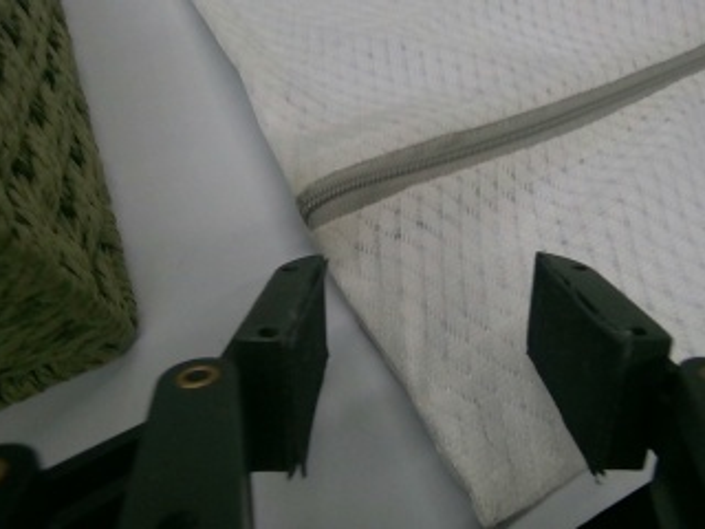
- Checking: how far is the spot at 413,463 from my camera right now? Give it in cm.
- About 10.4 centimetres.
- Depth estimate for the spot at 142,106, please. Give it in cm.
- That's 17.0 centimetres.
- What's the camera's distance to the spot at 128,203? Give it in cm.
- Roughly 14.8 centimetres.
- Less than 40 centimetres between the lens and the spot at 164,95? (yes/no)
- yes
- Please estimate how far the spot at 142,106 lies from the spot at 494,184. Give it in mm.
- My estimate is 123 millimetres.
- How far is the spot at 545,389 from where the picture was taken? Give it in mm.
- Close to 110 millimetres.
